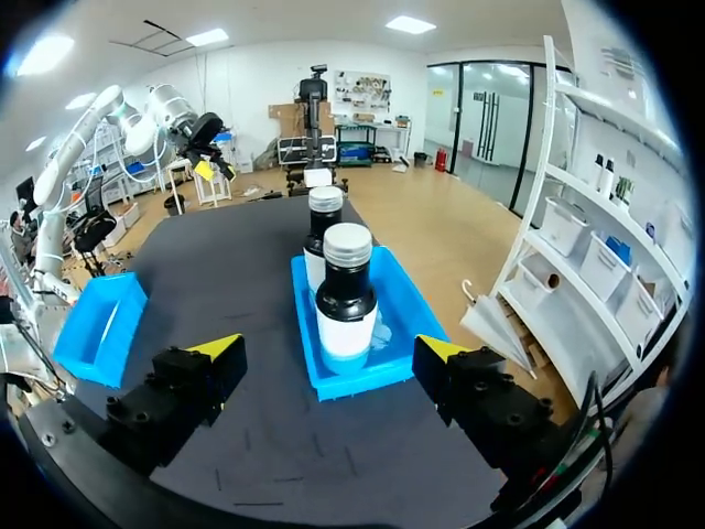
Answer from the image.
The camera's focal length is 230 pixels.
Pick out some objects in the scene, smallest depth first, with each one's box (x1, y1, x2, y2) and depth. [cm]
- black bottle: [316, 223, 378, 375], 21.3 cm
- blue plastic tray: [291, 247, 448, 401], 35.5 cm
- white storage bin: [510, 262, 553, 310], 100.4 cm
- black trash can: [164, 194, 185, 216], 207.2 cm
- cardboard box: [269, 101, 335, 138], 336.3 cm
- tool pegboard: [335, 71, 392, 112], 354.4 cm
- red fire extinguisher: [435, 149, 447, 172], 378.8 cm
- black trash can: [414, 152, 429, 168], 392.7 cm

